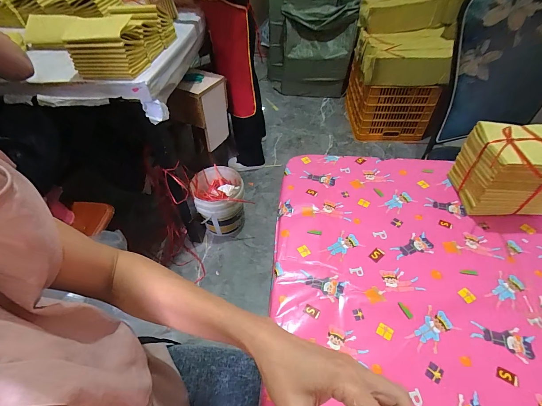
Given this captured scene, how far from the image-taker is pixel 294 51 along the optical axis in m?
2.08

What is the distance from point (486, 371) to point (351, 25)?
6.545ft

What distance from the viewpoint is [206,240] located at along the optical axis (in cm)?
141.8

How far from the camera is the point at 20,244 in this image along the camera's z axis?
196mm

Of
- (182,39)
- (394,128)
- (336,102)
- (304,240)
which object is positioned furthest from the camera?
(336,102)

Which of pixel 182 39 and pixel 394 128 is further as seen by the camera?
pixel 394 128

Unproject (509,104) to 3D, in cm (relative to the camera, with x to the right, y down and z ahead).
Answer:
(85.4, -35.3, 99.9)

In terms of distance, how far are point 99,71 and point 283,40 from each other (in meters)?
1.70

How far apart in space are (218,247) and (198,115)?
0.63 m

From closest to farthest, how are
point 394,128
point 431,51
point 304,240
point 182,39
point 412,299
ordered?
point 412,299
point 304,240
point 182,39
point 431,51
point 394,128

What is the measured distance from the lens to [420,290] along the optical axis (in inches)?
17.28

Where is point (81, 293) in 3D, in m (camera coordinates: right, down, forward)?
(-0.211, 0.100, 0.309)

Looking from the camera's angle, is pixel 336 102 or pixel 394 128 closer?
pixel 394 128

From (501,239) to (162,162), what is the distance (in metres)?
1.09

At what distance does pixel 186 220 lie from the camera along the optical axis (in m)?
1.37

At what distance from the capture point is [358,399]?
0.691ft

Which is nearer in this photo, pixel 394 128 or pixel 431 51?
pixel 431 51

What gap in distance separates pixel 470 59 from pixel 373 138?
0.88 meters

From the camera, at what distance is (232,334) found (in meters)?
0.27

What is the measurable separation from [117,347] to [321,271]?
0.30 metres

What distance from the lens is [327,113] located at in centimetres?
212.1

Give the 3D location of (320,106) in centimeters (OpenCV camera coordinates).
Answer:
(38.1, -74.3, 215.0)

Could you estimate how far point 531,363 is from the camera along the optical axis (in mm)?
371
